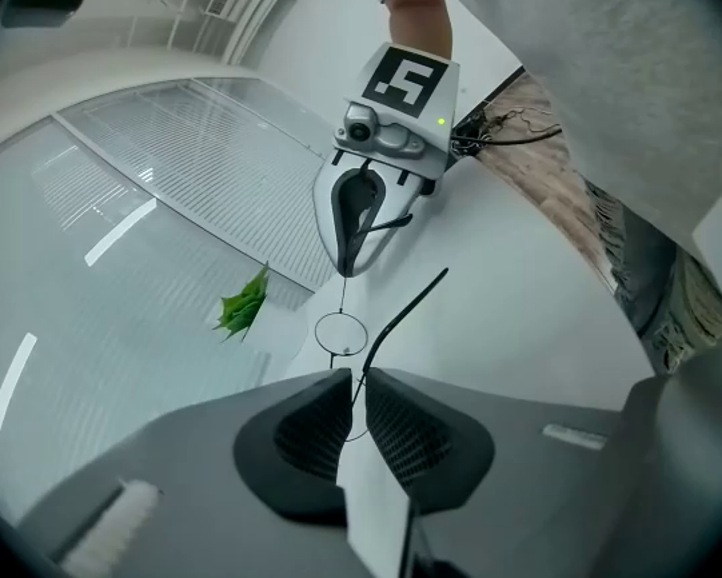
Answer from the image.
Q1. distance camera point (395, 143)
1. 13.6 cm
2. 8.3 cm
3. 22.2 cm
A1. 1. 13.6 cm

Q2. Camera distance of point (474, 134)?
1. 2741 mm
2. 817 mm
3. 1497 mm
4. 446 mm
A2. 3. 1497 mm

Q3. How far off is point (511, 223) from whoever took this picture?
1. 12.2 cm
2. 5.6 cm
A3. 1. 12.2 cm

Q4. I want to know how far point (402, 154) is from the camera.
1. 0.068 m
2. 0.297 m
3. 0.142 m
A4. 3. 0.142 m

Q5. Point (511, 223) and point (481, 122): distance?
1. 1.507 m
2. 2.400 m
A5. 2. 2.400 m

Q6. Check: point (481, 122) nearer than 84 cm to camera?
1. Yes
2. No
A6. 2. No

